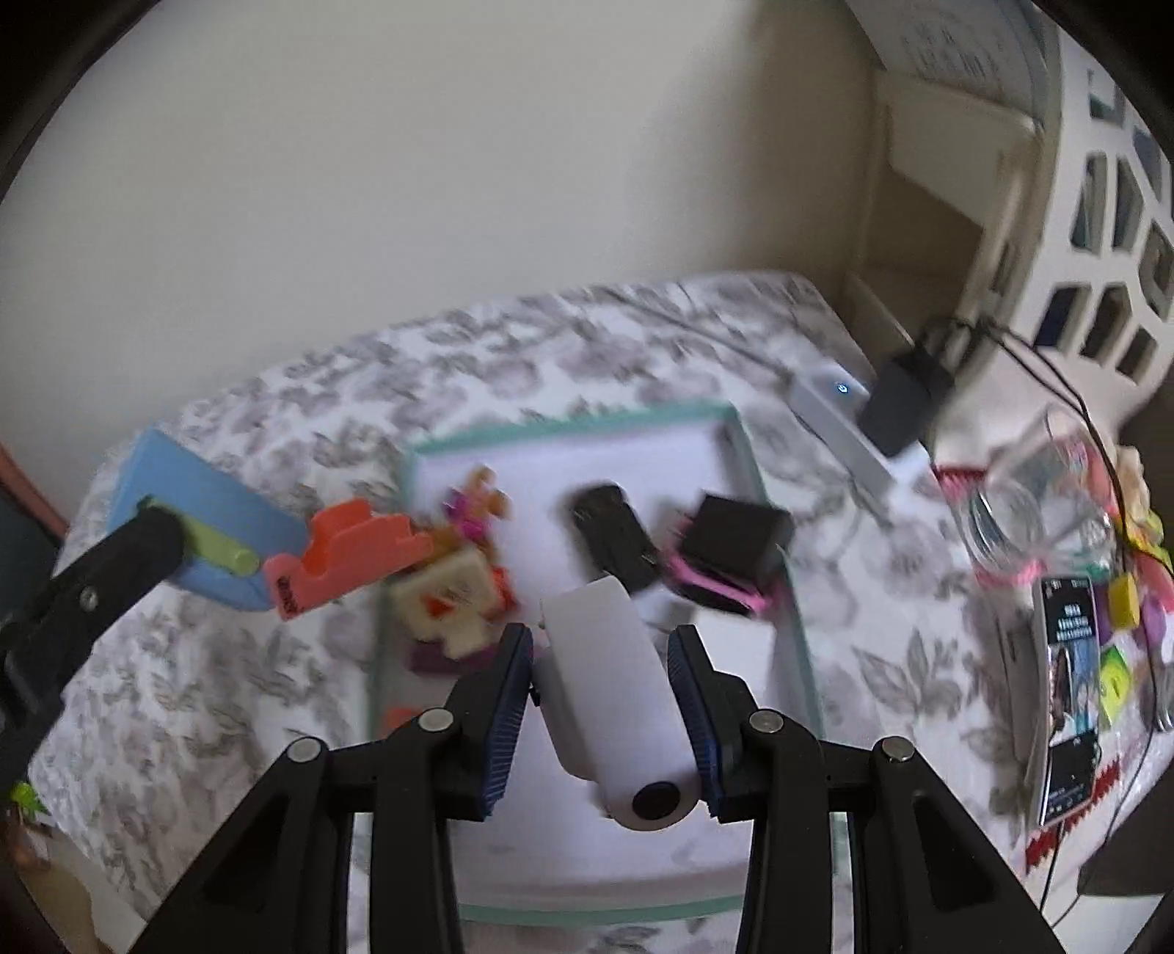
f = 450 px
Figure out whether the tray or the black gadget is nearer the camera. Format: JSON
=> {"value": "tray"}
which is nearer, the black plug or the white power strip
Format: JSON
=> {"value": "black plug"}
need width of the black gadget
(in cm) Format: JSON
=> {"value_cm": 3.4}
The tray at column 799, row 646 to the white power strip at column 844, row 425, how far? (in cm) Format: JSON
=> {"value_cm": 16.1}
